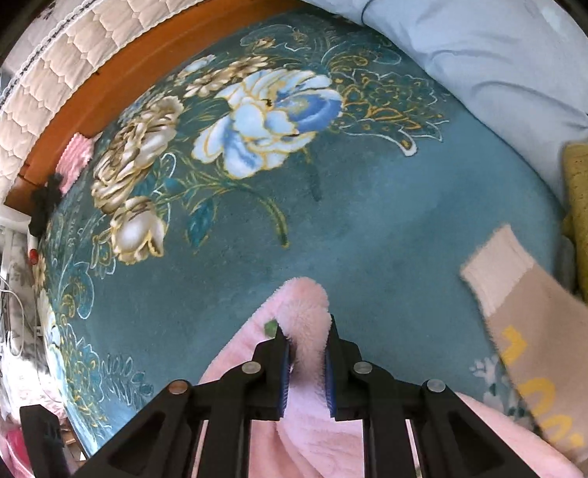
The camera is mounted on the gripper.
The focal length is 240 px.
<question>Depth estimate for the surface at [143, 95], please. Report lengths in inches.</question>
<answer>15.4 in</answer>
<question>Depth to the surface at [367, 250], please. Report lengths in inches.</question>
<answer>7.3 in</answer>
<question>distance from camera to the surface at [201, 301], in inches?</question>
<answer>7.6 in</answer>
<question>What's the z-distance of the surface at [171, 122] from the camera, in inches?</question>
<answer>12.1 in</answer>
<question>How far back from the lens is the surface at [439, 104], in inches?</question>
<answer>9.2 in</answer>
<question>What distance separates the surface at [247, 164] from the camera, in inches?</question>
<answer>9.5 in</answer>
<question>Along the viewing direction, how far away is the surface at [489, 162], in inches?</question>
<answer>7.5 in</answer>
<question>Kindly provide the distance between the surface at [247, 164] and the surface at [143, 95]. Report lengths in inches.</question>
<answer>16.2 in</answer>
